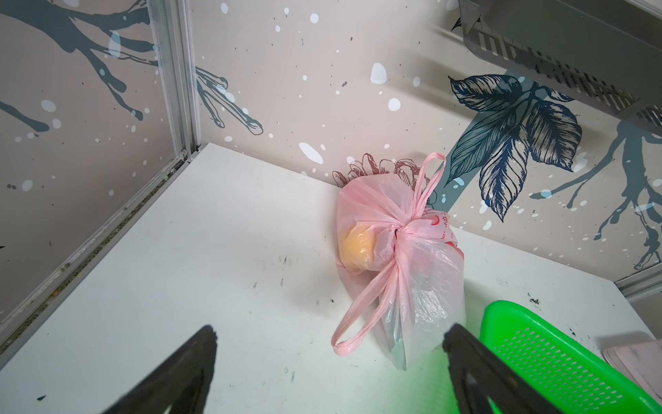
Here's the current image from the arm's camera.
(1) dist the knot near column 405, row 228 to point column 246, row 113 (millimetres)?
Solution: 385mm
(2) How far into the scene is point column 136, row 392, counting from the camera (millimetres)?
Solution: 63mm
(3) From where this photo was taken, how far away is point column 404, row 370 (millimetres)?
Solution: 322mm
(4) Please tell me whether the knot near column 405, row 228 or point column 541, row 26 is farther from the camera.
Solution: the knot near column 405, row 228
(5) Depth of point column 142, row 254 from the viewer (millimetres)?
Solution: 336mm
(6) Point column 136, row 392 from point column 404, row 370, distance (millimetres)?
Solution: 340mm
